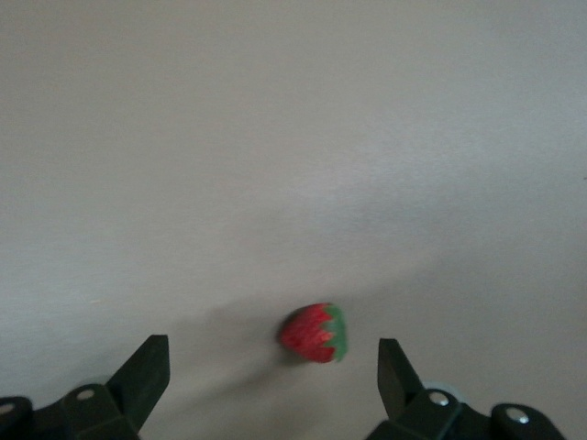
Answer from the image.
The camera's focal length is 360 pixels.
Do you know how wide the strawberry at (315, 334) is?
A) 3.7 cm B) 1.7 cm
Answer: A
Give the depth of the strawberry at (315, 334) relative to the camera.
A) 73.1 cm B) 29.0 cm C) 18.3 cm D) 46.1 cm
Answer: C
